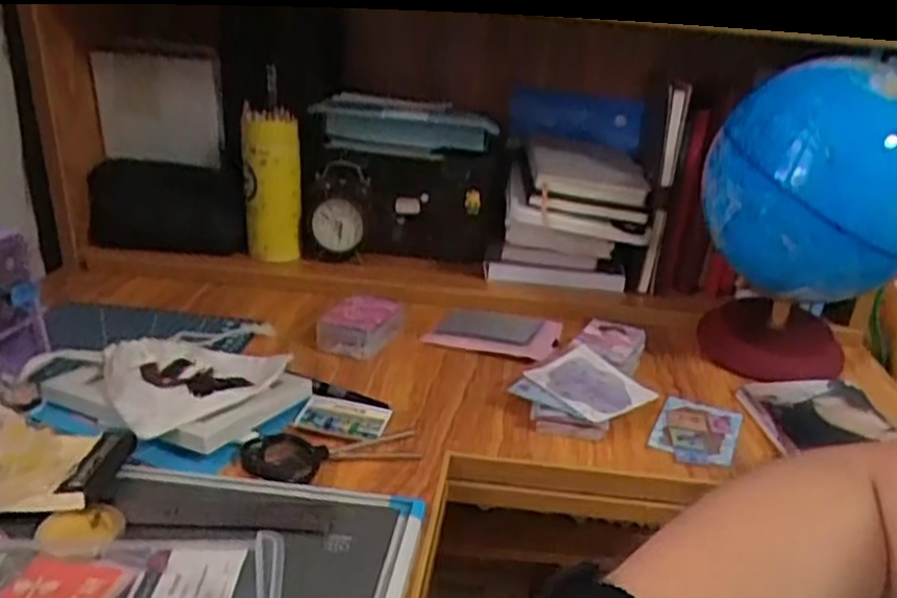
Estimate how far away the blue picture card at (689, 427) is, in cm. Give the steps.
Endpoints: (653, 426), (736, 446)
Physical span: about 7.7 cm
Apparent span = sqrt((736 - 653)^2 + (446 - 426)^2) = 85 px
Focal length: about 770 px
Distance = focal length * physical span / apparent span = 770 * 7.7 / 85 = 69.8 cm
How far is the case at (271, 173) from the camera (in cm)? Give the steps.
Endpoints: (269, 110), (275, 263)
Physical span: about 17.9 cm
Apparent span = sqrt((275 - 269)^2 + (263 - 110)^2) = 153 px
Distance = focal length * physical span / apparent span = 770 * 17.9 / 153 = 90.1 cm
